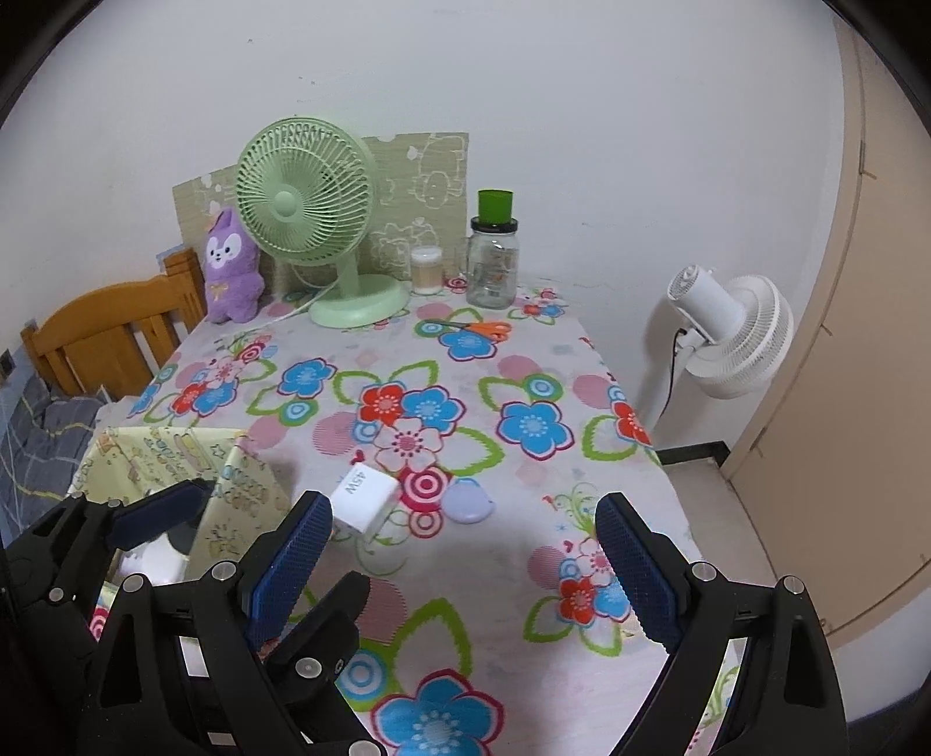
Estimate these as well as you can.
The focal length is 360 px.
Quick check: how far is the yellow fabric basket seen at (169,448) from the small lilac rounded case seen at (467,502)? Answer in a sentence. The yellow fabric basket seen at (169,448) and the small lilac rounded case seen at (467,502) sit about 10.6 inches from each other.
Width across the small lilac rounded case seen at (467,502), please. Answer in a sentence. To grasp the small lilac rounded case seen at (467,502), the gripper must open about 1.6 inches.
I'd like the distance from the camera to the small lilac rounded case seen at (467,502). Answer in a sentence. The distance between the camera and the small lilac rounded case seen at (467,502) comes out to 11.7 inches.
